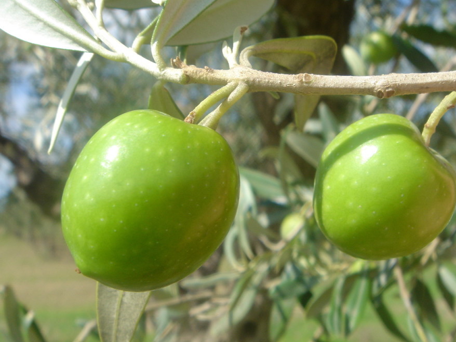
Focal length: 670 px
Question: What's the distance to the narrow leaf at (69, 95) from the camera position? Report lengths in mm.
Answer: 116

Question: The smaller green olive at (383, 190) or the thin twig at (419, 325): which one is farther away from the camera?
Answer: thin twig

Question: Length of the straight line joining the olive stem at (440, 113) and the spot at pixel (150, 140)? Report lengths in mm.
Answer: 44

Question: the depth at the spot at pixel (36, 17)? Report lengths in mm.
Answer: 114

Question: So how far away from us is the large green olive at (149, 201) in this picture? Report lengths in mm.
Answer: 95

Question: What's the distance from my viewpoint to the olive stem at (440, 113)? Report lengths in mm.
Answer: 102

